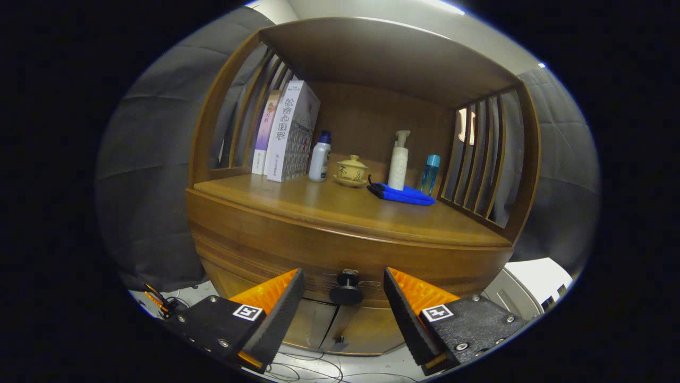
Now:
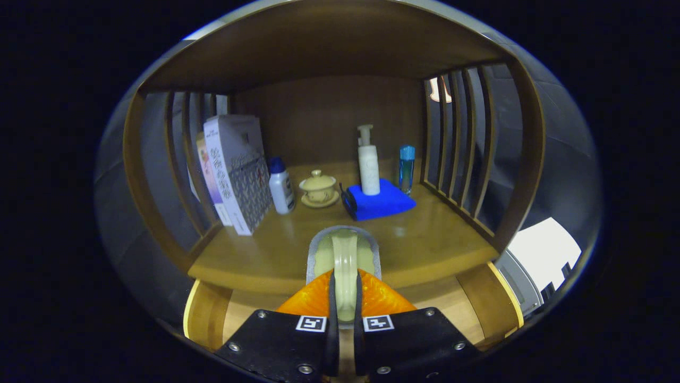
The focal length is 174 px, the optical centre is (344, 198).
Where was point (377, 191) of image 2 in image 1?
[401, 188]
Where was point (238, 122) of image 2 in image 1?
[311, 93]
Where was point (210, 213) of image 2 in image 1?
[248, 154]
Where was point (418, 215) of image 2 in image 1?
[435, 210]
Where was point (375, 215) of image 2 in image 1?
[398, 199]
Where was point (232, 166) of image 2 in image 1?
[295, 118]
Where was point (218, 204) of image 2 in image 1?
[258, 150]
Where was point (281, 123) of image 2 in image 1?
[336, 115]
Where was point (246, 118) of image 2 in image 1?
[315, 96]
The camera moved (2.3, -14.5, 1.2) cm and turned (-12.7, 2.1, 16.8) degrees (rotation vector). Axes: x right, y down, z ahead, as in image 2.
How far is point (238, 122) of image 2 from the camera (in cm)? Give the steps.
Same point in image 1: (311, 93)
Lens distortion: too large to triangulate
Depth by eye ≈ 25.2 cm
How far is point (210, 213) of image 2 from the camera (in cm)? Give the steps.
Same point in image 1: (248, 154)
Lens distortion: too large to triangulate
Depth by eye ≈ 29.0 cm
